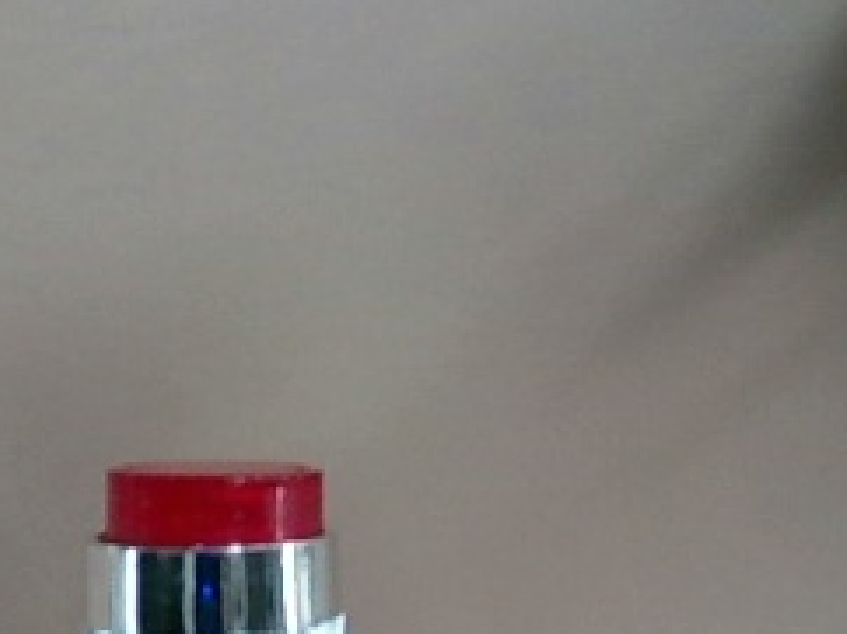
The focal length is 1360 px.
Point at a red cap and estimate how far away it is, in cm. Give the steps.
Pixel: (162, 506)
Edges: (110, 506), (320, 506)
Span in the image = 320 - 110 = 210 px
Physical span ~ 2.2 cm
Depth = focal length * physical span / span in the image = 1360 * 2.2 / 210 = 14.2 cm
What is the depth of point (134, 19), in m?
0.315
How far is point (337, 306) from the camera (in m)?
0.335
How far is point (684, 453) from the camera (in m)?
0.356
